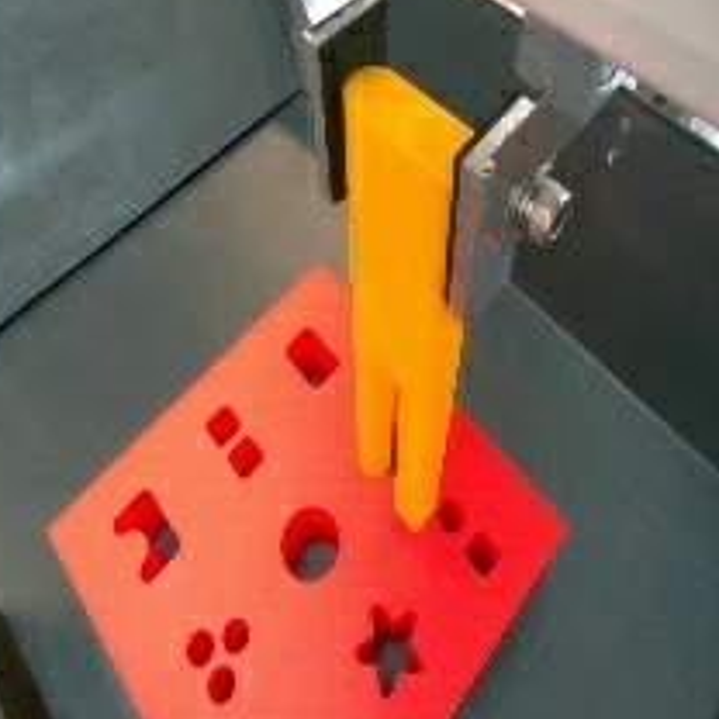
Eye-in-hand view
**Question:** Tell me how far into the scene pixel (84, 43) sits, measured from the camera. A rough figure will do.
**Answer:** 48 cm.

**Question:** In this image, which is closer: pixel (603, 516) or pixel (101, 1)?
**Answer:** Pixel (603, 516).

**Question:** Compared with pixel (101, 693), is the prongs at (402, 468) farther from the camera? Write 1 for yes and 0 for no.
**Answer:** 0

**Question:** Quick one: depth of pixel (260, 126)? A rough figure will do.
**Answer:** 55 cm.

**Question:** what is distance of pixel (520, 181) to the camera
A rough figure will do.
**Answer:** 11 cm.

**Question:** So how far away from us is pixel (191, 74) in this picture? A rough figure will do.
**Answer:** 52 cm.

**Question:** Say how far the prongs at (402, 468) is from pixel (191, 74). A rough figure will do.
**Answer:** 44 cm.

